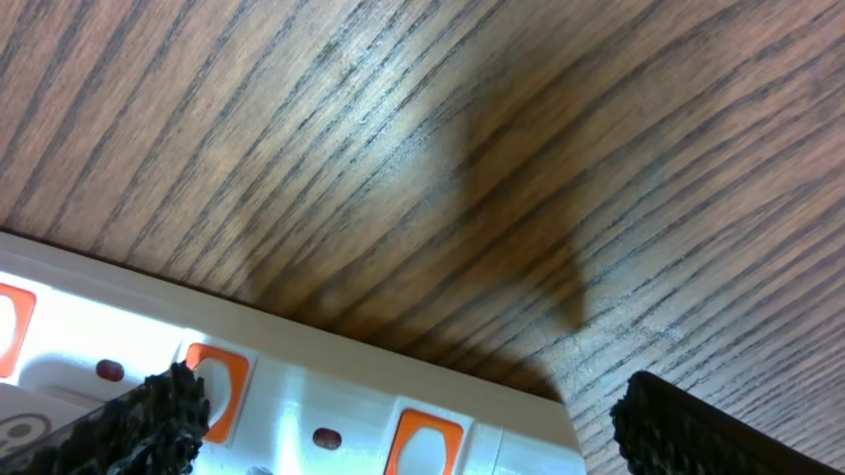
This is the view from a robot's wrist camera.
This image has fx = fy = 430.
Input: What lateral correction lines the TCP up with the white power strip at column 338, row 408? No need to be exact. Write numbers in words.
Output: nineteen millimetres left
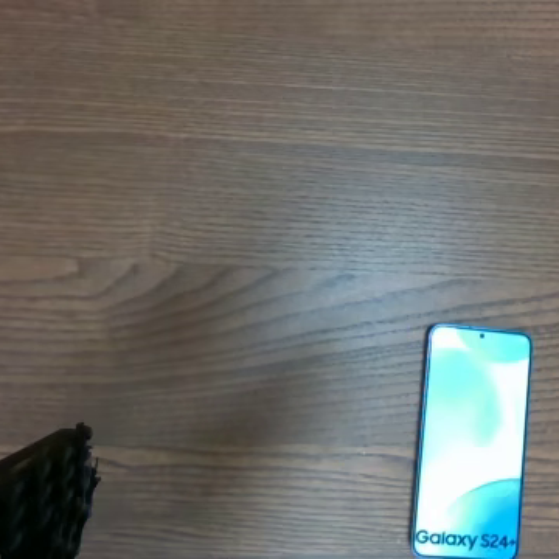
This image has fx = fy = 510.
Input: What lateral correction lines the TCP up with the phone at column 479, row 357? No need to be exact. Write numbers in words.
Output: one hundred two millimetres right
